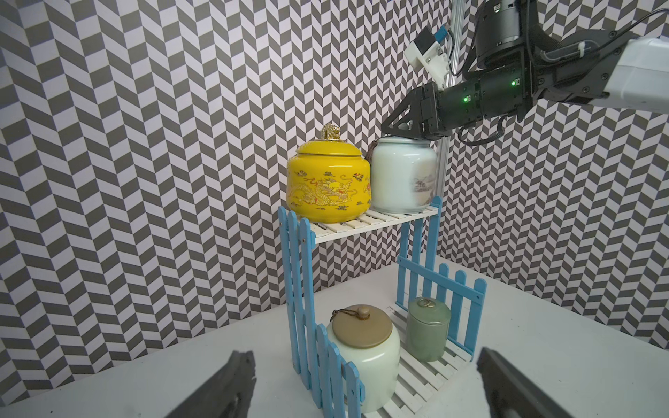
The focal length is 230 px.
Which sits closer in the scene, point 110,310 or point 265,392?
point 265,392

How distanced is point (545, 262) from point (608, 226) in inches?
6.68

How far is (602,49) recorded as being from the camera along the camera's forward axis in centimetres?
26.2

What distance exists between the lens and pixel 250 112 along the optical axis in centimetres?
50.8

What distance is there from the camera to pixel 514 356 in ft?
1.581

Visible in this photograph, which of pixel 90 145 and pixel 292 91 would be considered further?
pixel 292 91

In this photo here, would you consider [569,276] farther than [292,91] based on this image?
Yes

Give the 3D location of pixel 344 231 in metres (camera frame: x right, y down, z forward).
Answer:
(-0.010, 0.013, 0.335)

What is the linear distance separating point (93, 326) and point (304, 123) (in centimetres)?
57.1

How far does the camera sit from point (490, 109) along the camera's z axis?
1.077ft

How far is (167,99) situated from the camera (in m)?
0.426

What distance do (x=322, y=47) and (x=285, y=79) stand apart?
125 mm

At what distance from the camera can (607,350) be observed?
19.70 inches

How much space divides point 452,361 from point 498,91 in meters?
0.443

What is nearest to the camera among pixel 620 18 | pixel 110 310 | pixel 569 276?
pixel 110 310

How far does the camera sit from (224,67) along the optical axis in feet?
1.518

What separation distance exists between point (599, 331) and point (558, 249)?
21.0cm

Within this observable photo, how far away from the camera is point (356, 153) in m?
0.346

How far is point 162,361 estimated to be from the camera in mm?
463

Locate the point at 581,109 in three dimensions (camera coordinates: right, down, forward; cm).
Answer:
(58.1, -26.9, 59.4)

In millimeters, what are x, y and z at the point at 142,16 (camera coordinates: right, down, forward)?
(-345, -316, 385)

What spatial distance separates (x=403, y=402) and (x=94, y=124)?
66.0cm

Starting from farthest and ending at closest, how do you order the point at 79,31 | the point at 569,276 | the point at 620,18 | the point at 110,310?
1. the point at 569,276
2. the point at 620,18
3. the point at 110,310
4. the point at 79,31
